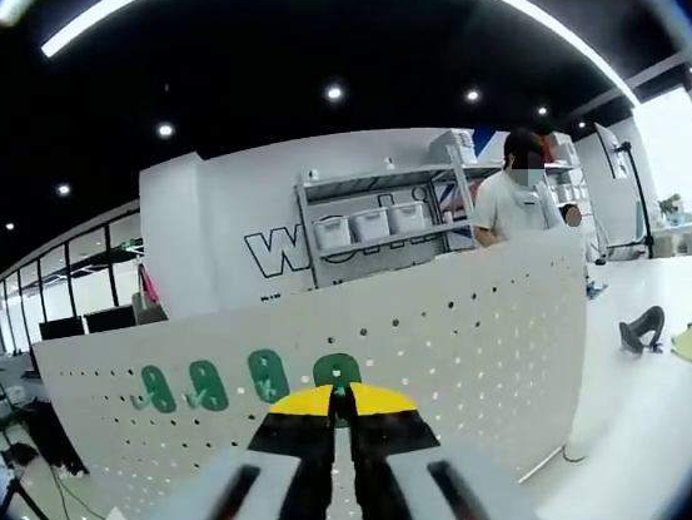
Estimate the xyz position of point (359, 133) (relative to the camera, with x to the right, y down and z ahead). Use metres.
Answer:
(0.168, -1.455, 2.805)

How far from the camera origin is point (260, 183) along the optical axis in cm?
253.2

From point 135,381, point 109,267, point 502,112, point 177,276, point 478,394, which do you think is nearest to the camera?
point 135,381

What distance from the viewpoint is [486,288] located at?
0.21m

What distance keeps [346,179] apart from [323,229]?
1.545 ft

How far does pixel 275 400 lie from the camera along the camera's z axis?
178 mm

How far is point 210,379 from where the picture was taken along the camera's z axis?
17.0 cm

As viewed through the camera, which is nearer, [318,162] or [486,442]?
[486,442]

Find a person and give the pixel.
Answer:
(517, 198)

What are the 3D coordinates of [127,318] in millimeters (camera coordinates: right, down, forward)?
(-2722, 736, 2399)

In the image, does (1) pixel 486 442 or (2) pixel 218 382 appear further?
(1) pixel 486 442

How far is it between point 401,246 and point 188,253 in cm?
208.3

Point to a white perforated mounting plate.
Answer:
[454, 331]

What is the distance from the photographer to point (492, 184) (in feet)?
4.52

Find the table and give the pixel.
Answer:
[631,417]

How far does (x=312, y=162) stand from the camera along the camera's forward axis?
8.719ft

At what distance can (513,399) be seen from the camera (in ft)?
0.72

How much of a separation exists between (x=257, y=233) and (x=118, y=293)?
2247 mm

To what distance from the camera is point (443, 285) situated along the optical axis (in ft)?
0.67

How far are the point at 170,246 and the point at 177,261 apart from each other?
163 mm
